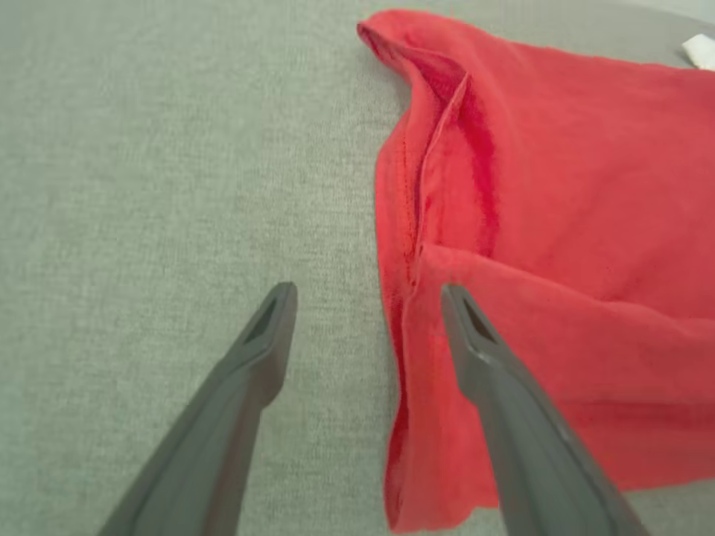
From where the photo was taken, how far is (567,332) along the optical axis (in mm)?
137

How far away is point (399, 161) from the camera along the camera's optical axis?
174 millimetres

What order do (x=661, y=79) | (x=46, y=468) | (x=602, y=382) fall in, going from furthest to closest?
(x=661, y=79) > (x=602, y=382) > (x=46, y=468)

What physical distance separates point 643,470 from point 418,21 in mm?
247

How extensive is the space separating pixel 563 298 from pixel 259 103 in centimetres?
16.6

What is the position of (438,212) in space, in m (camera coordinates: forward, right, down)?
(0.171, 0.038, -0.026)

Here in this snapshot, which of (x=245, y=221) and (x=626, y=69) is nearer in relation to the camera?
(x=245, y=221)

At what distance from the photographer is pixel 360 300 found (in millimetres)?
144

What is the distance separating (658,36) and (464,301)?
35.6 cm

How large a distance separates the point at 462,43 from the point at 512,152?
0.233 feet

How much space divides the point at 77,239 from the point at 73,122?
67mm

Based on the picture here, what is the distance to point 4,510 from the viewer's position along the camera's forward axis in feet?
0.350

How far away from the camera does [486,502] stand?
12.2cm

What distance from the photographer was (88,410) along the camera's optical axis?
11.9cm

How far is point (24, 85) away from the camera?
177mm

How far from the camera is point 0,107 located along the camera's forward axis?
0.556ft

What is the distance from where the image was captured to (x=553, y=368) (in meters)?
0.136

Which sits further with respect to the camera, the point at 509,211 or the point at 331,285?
the point at 509,211

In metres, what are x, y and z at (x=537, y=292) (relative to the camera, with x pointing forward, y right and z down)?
(0.141, 0.071, 0.010)

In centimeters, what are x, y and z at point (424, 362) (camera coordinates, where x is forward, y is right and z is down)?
(13.4, 2.5, 3.6)

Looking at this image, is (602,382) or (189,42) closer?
(602,382)

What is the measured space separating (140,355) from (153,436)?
1.14 inches

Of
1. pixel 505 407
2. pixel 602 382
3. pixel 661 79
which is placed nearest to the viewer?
pixel 505 407
